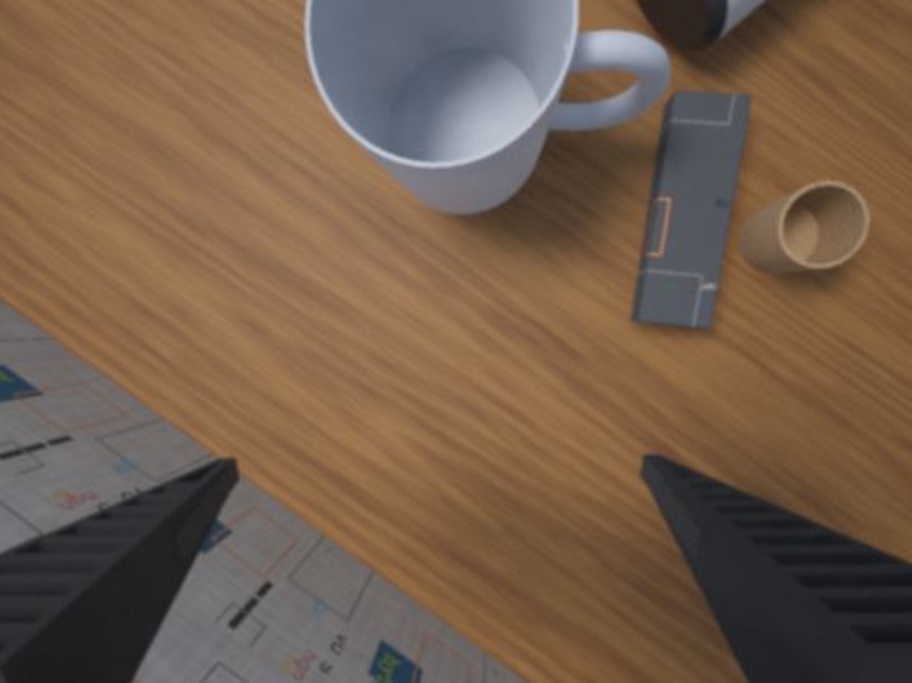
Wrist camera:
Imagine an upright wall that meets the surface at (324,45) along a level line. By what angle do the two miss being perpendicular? 89 degrees
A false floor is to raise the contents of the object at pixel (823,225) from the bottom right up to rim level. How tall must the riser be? 29 millimeters
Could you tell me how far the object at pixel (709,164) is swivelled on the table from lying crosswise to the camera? 84 degrees
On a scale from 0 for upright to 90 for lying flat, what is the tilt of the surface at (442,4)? 3 degrees
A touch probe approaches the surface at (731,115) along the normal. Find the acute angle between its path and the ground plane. 90 degrees
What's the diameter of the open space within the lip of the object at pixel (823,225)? 29 millimeters
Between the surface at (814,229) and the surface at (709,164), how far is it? 56 millimeters
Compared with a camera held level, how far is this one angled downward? 84 degrees
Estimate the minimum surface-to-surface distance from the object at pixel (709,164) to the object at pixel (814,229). 11 millimeters
